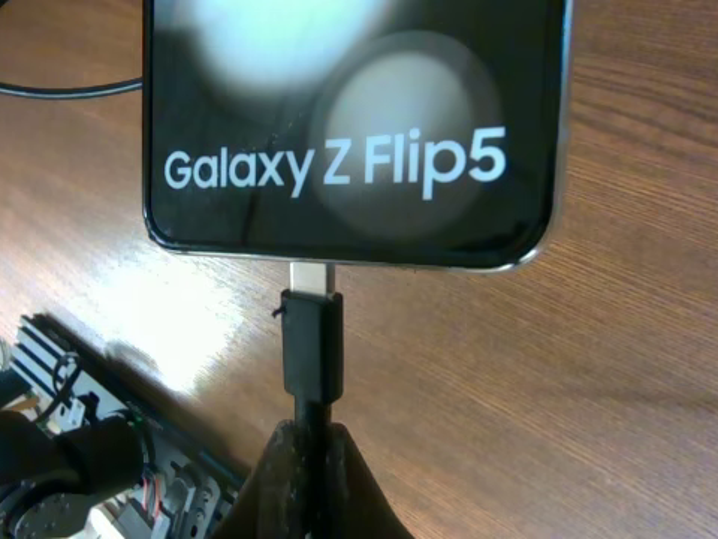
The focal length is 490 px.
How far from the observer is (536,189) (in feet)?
0.235

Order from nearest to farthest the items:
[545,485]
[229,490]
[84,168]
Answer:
[545,485], [229,490], [84,168]

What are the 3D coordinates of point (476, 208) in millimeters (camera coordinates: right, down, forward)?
(17, -9, 75)

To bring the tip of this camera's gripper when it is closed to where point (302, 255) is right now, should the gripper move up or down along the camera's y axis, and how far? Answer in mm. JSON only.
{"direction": "up", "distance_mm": 37}

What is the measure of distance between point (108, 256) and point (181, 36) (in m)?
0.428

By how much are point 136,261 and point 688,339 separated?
423 millimetres

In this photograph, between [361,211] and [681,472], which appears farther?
[681,472]

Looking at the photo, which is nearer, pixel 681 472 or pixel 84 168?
pixel 681 472

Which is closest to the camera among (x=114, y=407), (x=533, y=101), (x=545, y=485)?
(x=533, y=101)

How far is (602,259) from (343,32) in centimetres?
25.2

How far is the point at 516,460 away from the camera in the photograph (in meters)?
0.307

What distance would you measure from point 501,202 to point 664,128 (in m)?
0.255

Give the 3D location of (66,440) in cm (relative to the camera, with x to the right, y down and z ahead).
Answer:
(-22.1, 13.0, 34.8)

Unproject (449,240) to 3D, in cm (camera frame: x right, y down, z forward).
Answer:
(1.4, -0.4, 7.6)

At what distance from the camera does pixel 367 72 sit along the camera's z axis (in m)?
0.079

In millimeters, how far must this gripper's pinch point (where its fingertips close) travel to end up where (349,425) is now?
270

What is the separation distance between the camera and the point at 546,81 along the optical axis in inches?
2.74

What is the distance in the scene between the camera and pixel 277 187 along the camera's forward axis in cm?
8.6

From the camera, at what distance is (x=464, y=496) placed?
0.319 metres

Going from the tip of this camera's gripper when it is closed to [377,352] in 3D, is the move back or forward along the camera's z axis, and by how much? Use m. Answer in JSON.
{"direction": "forward", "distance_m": 0.249}

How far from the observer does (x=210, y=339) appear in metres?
0.406

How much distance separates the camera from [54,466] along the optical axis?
307mm

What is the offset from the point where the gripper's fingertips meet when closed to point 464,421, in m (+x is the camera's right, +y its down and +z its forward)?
(0.075, 0.063, 0.224)

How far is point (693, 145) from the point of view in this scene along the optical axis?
26.9cm

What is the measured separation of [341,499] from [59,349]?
1.630 feet

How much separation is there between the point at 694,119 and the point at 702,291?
0.091 meters

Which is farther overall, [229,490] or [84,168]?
[84,168]
